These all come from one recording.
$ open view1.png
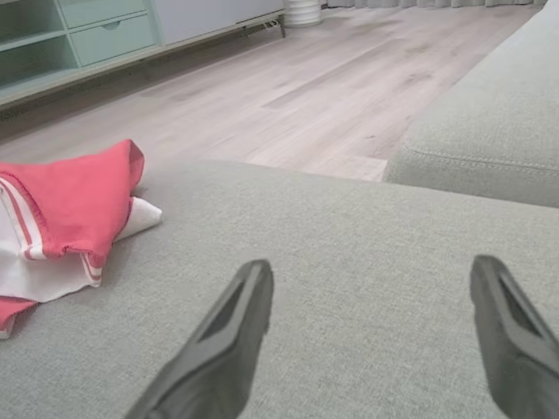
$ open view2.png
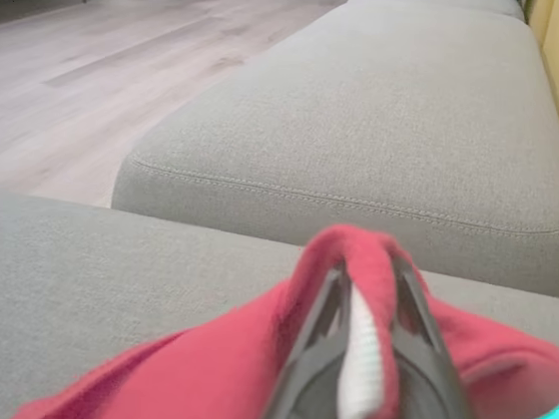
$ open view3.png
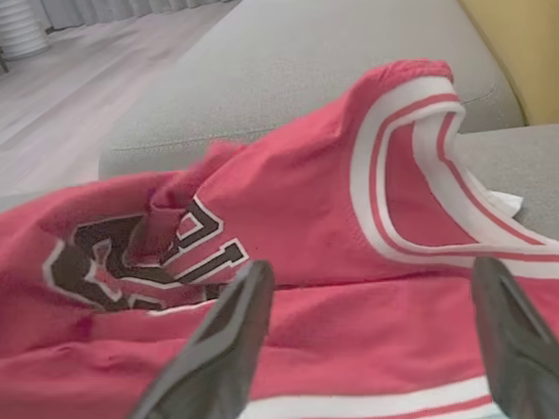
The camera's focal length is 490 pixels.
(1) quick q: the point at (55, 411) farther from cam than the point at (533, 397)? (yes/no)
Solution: yes
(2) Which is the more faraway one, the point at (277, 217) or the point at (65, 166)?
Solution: the point at (65, 166)
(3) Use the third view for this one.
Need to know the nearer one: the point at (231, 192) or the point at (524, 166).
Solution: the point at (231, 192)
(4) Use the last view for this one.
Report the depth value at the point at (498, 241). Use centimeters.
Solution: 22.4 centimeters
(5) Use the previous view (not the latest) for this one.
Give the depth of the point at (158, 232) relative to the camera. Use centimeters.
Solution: 40.9 centimeters
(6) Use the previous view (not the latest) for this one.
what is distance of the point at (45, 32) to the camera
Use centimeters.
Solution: 247.9 centimeters
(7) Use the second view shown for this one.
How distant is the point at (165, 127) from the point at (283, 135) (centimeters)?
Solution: 15.3 centimeters
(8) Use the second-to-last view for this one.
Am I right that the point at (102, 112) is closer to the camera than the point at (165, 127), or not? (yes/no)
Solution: no
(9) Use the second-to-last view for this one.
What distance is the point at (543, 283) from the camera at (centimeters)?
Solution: 46.9 centimeters
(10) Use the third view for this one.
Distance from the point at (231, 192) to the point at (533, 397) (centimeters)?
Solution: 19.8 centimeters
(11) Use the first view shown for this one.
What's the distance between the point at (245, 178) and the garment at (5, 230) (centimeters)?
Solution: 22.4 centimeters
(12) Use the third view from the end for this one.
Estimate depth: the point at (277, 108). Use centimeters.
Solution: 196.9 centimeters
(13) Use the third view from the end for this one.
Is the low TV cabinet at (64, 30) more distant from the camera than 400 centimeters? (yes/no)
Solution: no
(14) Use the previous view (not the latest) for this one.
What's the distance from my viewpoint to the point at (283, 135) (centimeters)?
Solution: 59.8 centimeters
